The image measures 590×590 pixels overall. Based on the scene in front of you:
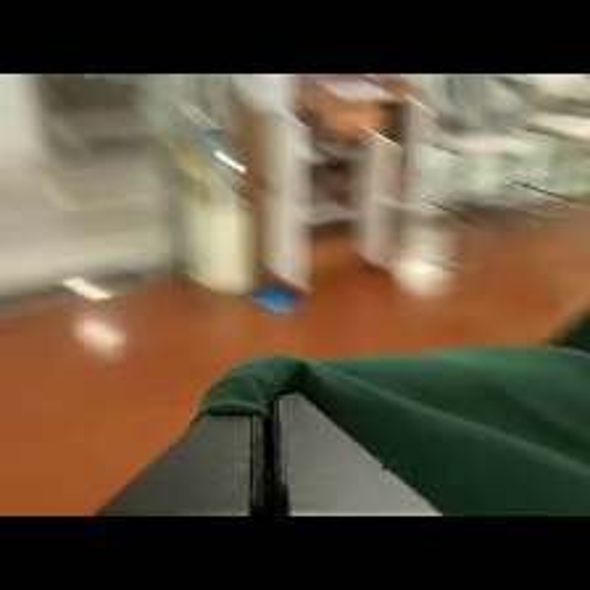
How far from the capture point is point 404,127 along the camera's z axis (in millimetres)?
3745

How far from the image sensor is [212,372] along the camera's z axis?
3.083 meters

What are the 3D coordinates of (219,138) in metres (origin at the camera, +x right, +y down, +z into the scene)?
(-0.303, -0.923, 3.494)

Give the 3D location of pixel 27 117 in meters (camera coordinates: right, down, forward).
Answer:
(-1.233, -0.939, 3.154)

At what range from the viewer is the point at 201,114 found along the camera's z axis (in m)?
3.447

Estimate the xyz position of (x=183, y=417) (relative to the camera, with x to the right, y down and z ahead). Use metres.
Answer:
(-0.401, 0.491, 2.768)

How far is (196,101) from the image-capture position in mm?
3417

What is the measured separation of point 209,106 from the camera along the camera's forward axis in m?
3.422

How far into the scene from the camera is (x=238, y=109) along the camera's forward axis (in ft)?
11.163

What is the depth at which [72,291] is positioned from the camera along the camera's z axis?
3.699 metres

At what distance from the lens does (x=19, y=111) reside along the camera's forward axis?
3.123 metres

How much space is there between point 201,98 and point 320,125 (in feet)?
2.174

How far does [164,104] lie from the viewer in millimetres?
3438
